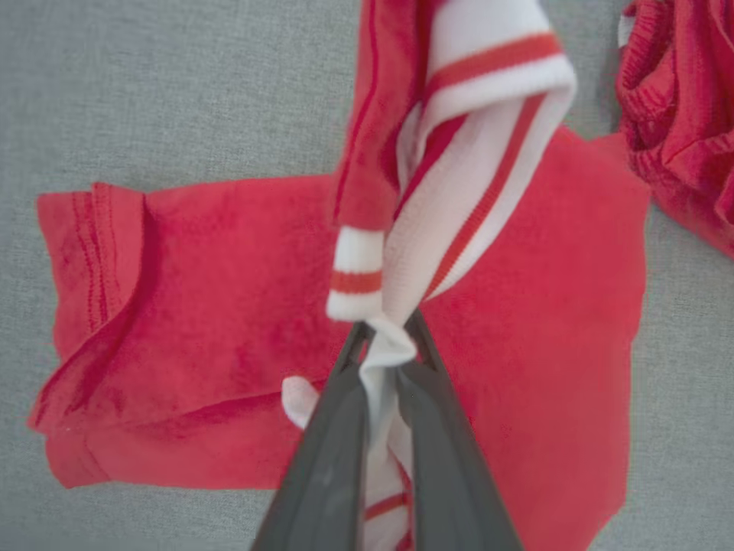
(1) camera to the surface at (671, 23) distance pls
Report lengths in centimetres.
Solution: 15.8 centimetres.
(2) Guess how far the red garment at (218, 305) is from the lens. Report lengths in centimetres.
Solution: 16.5 centimetres.
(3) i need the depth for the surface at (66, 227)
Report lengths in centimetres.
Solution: 15.7 centimetres.
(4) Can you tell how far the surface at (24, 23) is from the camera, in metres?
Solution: 0.185 metres.
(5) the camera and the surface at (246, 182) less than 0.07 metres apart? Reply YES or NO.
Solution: NO.
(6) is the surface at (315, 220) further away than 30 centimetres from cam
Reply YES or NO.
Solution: NO.
